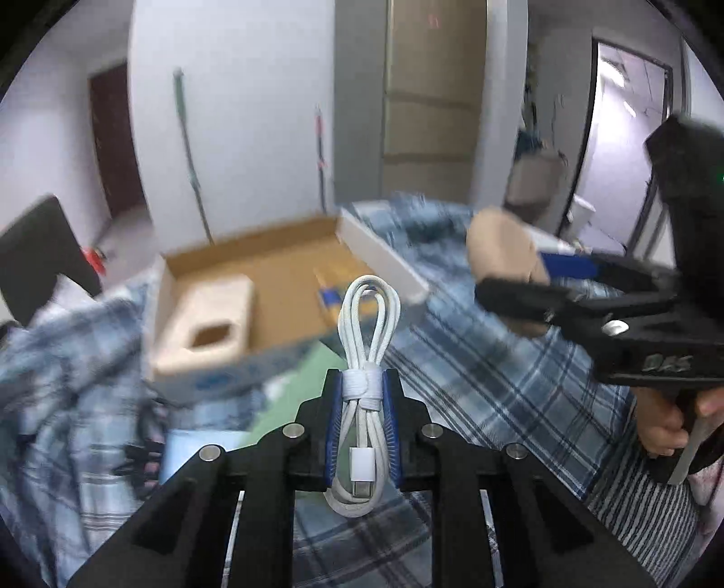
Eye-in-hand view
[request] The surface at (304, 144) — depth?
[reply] 117.9 cm, roughly.
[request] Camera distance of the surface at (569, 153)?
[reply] 159.9 cm or so.
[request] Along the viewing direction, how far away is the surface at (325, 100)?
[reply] Around 107.6 cm.
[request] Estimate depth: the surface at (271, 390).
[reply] I'd estimate 18.2 cm.
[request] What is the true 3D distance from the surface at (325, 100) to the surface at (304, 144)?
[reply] Straight line: 25.5 cm.
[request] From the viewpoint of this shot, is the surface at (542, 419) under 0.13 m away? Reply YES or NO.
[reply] NO
